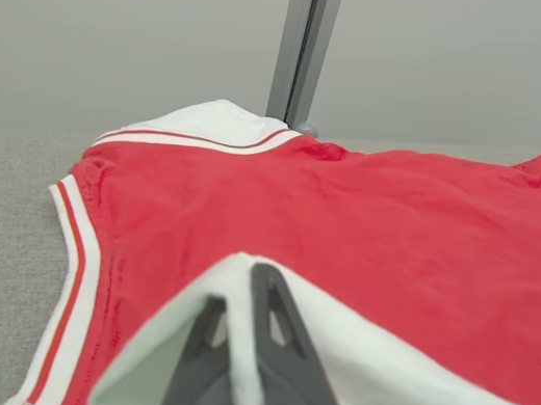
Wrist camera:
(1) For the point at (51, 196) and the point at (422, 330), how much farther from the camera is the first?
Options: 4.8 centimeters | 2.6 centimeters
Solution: 4.8 centimeters
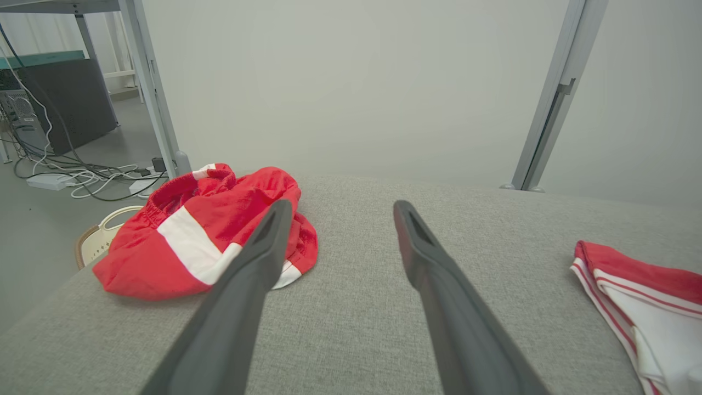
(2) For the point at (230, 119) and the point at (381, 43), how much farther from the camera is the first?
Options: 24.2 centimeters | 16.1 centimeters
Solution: 16.1 centimeters
